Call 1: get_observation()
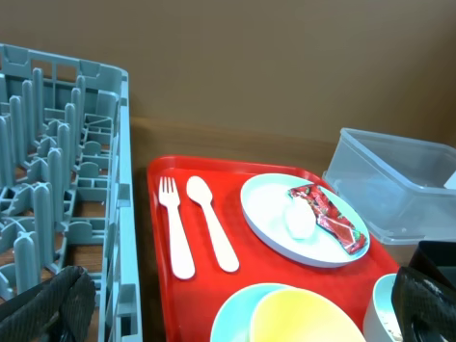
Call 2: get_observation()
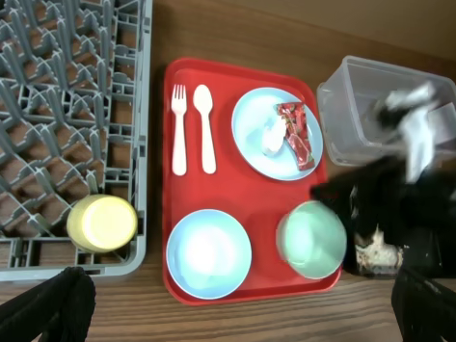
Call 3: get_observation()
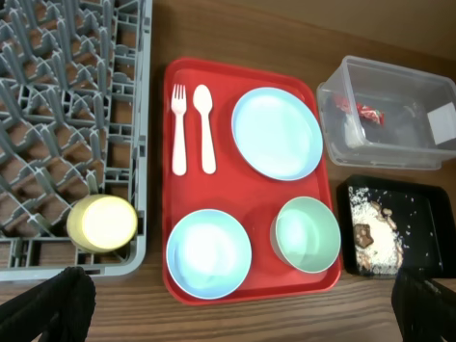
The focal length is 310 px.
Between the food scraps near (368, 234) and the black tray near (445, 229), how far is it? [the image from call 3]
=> Approx. 0.198 m.
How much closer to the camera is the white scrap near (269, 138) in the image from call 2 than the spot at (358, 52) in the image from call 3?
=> 0.187 m.
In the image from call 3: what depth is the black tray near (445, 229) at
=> Approx. 0.613 m.
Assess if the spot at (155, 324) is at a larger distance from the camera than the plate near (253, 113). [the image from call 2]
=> No.
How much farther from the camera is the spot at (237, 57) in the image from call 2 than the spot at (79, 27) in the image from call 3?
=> 0.111 m.
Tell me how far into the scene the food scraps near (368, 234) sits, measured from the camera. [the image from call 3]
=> Approx. 0.556 m.
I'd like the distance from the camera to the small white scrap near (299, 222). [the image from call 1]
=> Approx. 0.405 m.
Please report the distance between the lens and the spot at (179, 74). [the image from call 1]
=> Approx. 0.578 m.
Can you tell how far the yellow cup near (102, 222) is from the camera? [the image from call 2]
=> Approx. 0.336 m.
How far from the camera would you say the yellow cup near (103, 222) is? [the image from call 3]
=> Approx. 0.337 m.
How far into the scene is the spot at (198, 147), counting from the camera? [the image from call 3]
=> Approx. 0.517 m.
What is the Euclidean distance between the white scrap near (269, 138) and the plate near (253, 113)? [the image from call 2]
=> Approx. 0.057 m.
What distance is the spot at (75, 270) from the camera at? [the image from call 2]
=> Approx. 0.090 m.
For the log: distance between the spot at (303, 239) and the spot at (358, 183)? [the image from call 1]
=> Approx. 0.155 m.
